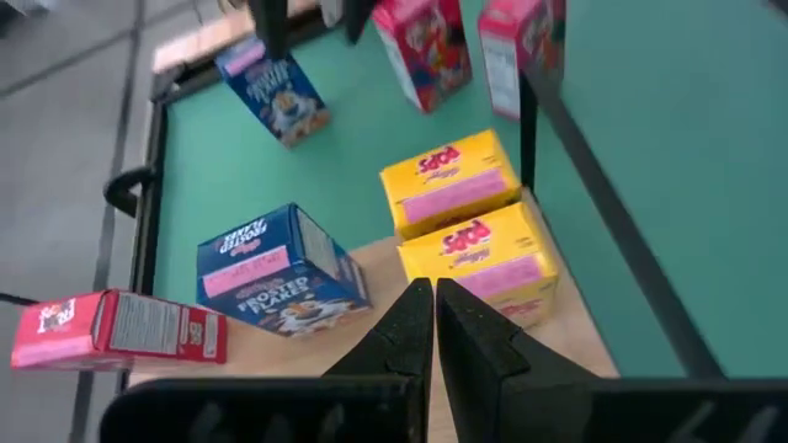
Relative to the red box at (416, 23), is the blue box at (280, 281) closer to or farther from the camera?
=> closer
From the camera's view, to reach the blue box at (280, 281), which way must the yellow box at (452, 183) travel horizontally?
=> left
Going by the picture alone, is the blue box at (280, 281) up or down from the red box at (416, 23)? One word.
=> down
